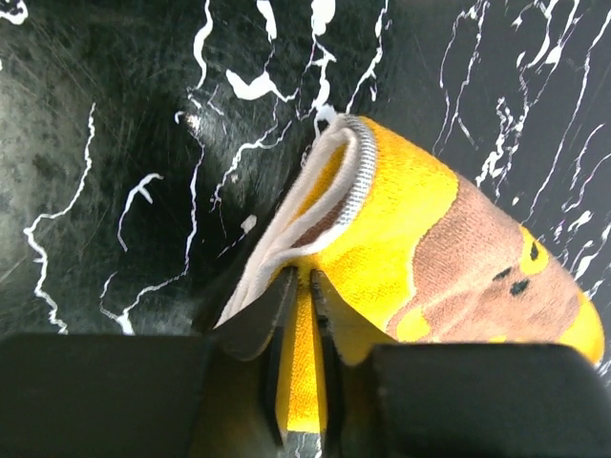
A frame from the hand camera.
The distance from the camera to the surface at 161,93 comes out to 110 millimeters.
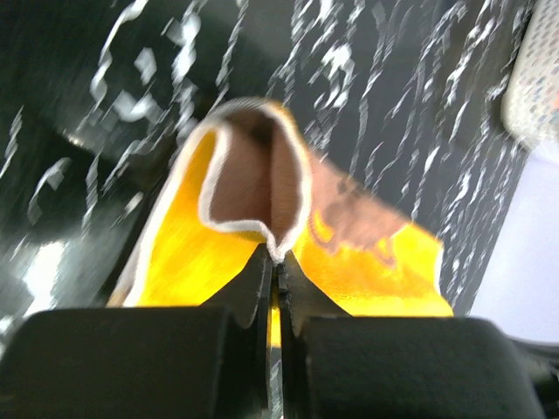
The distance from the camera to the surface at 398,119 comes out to 317 millimeters.
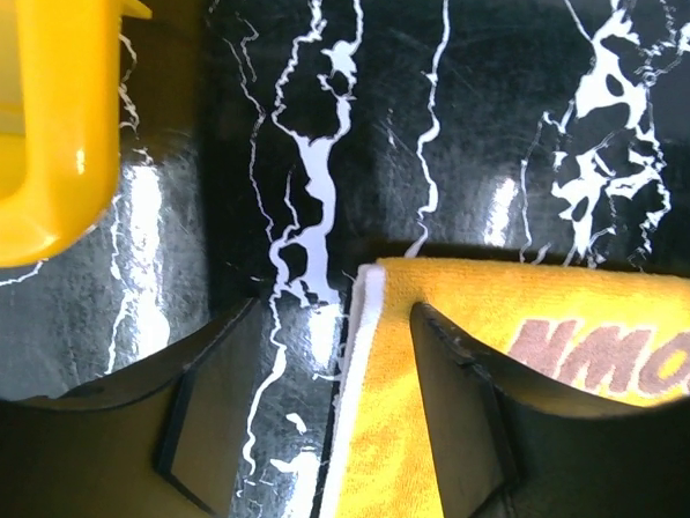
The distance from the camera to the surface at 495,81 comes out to 144 millimeters.
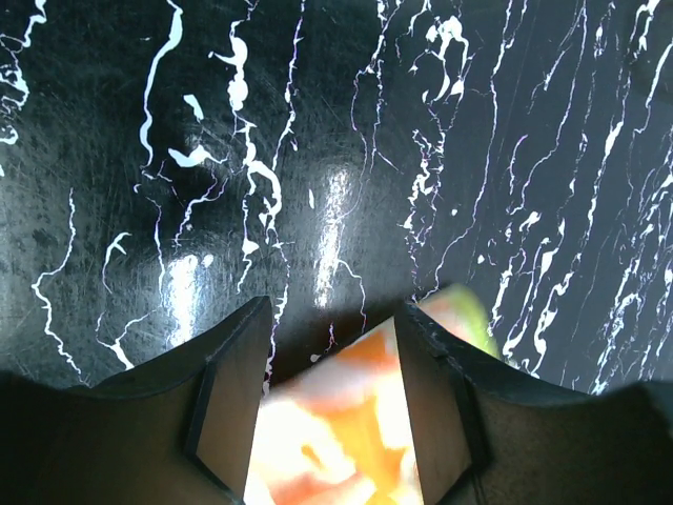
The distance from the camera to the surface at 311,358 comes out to 242 millimeters.
